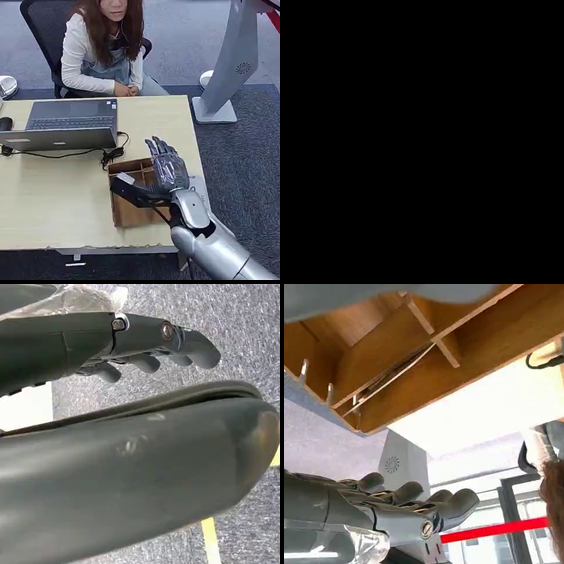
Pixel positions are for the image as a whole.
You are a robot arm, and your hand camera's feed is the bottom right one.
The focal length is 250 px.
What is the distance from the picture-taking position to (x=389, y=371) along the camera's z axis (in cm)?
17.5

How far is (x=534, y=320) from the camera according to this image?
0.481ft

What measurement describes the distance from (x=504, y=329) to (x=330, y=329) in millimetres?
142

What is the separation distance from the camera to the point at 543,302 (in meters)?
0.148

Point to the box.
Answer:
[488,348]

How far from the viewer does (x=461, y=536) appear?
4.813 feet

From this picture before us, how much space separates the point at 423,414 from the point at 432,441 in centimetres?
12.5

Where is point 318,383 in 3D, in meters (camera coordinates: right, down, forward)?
(-0.086, -0.033, 0.201)

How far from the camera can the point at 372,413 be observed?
0.213 m

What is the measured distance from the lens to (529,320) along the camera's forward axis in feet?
0.488

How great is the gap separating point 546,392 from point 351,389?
1.156ft

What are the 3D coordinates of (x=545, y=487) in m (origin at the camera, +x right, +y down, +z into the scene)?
(0.334, 0.175, 0.711)

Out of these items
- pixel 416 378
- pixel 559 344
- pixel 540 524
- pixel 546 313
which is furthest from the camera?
pixel 540 524

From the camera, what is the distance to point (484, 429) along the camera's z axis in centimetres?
53.7

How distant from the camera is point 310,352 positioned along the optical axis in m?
0.206

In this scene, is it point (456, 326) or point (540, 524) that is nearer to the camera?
point (456, 326)

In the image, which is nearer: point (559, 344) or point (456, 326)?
point (456, 326)

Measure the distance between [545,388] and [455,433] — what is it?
0.644 ft
